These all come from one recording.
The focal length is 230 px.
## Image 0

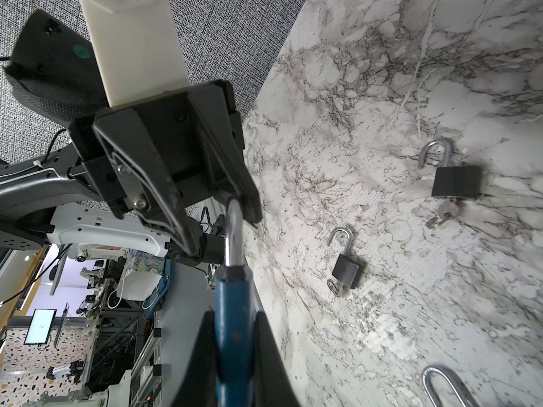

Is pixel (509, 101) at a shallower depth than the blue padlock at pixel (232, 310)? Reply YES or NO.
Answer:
NO
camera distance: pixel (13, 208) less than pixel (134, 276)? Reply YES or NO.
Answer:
YES
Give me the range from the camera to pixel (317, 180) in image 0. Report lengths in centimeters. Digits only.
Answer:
38.0
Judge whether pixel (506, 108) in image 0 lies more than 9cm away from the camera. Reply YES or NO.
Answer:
YES
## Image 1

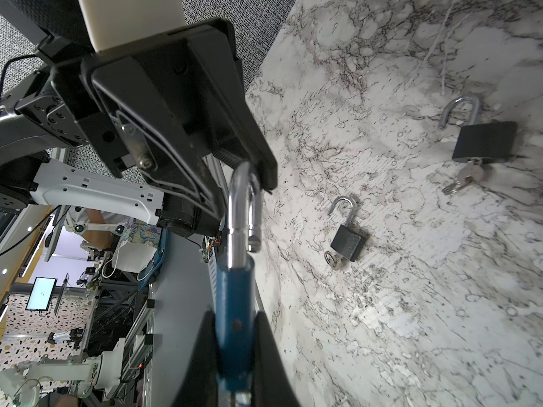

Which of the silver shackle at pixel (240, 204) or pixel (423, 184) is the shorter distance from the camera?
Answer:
silver shackle at pixel (240, 204)
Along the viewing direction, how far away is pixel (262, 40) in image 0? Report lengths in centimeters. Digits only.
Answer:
62.0
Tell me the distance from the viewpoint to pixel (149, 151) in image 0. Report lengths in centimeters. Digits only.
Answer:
9.4
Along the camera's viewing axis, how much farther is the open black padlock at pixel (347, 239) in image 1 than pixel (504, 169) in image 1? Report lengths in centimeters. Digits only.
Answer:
6.7
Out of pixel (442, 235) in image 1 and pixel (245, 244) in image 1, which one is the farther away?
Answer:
pixel (442, 235) in image 1
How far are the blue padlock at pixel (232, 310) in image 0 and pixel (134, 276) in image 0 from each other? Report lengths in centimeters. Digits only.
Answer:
90.8
